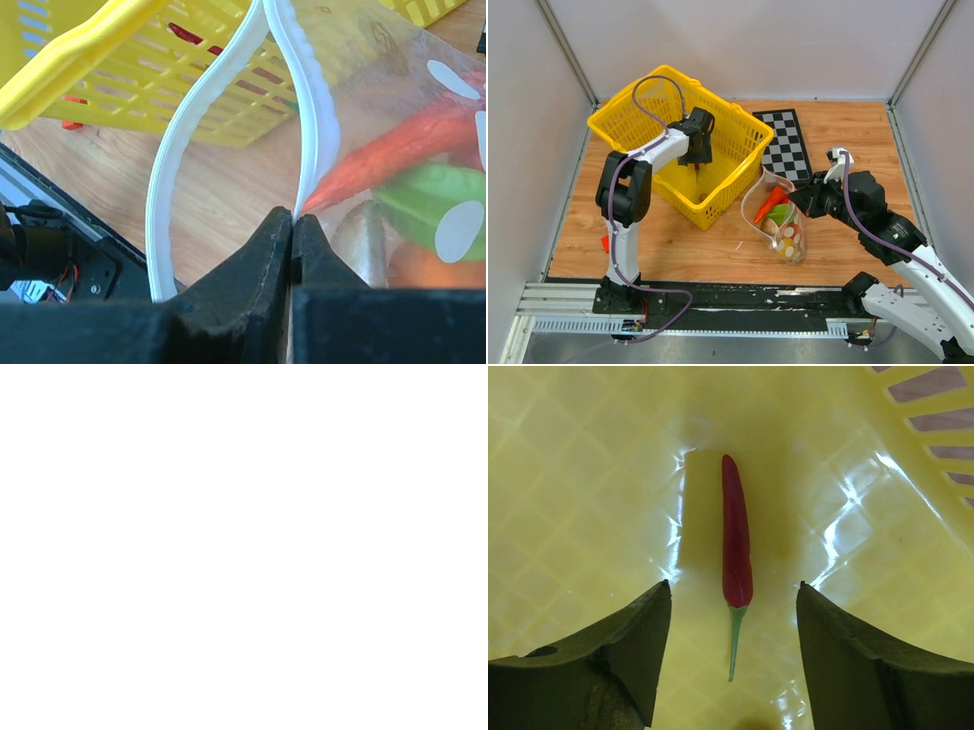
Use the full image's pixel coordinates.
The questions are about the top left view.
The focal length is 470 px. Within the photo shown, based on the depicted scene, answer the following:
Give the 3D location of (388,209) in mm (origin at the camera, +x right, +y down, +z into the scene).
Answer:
(48, 9, 150)

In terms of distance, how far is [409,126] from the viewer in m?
0.15

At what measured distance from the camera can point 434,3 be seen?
0.34 meters

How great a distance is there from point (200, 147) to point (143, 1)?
0.946 ft

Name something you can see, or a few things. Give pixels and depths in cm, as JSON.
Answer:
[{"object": "food", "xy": [401, 147], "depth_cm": 15.1}]

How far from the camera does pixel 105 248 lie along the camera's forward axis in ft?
1.85

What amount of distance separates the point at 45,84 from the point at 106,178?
13.28 inches

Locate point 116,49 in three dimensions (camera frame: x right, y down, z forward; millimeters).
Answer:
(-64, -69, 252)

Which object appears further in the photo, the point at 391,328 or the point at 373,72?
the point at 373,72

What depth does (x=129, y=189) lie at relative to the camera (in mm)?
565

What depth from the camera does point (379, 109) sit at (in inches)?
5.84

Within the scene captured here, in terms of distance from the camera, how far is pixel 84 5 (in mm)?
407

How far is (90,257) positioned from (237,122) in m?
0.27

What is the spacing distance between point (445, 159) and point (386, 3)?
193 mm

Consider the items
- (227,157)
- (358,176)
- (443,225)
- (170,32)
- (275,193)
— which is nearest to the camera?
(358,176)

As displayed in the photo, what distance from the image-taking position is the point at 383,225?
0.15 meters

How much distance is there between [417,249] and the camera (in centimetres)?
15.6

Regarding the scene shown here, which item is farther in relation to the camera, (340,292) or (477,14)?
(477,14)
